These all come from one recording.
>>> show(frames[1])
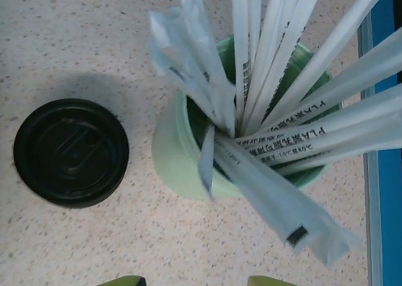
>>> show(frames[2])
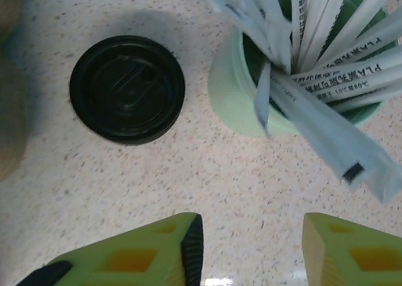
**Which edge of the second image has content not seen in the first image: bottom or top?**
bottom

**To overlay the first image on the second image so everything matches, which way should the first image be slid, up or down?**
up

